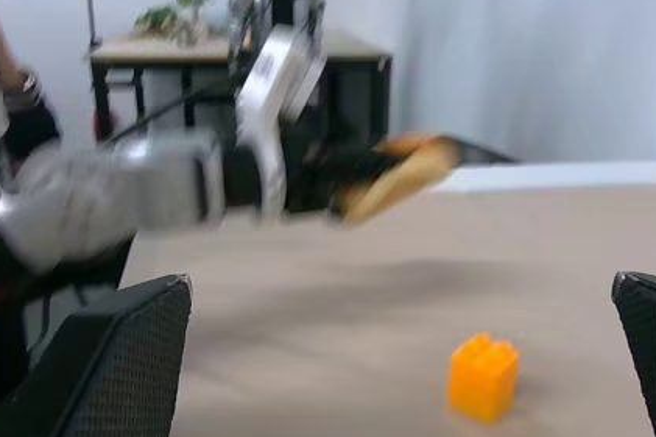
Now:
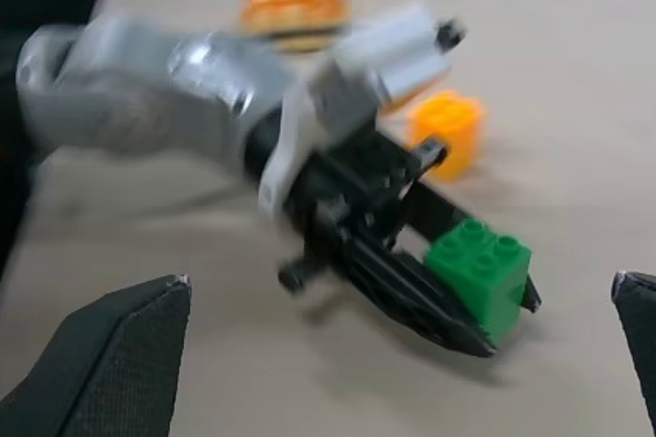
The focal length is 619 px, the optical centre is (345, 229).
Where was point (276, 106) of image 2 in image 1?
moved
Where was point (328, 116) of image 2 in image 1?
moved
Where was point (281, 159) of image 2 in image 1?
moved
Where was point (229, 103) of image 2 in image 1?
moved
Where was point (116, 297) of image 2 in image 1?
on the gripper
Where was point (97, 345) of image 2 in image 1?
on the gripper
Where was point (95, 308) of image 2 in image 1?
on the gripper
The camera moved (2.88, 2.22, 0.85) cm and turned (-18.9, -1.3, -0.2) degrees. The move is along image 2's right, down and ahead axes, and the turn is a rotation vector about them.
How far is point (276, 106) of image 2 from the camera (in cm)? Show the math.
Match in image 1: it moved, so can't triangulate
Estimated depth ~ 28.1 cm
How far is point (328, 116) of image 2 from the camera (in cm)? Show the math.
Match in image 1: it moved, so can't triangulate
Estimated depth ~ 24.6 cm
